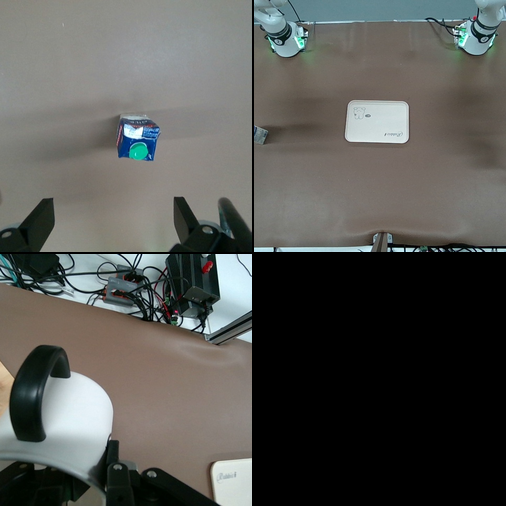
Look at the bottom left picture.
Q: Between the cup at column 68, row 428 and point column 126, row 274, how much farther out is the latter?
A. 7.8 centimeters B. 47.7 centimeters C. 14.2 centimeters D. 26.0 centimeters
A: B
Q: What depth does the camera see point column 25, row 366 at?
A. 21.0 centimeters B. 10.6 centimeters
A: B
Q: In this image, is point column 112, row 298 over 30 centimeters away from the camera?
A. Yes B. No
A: A
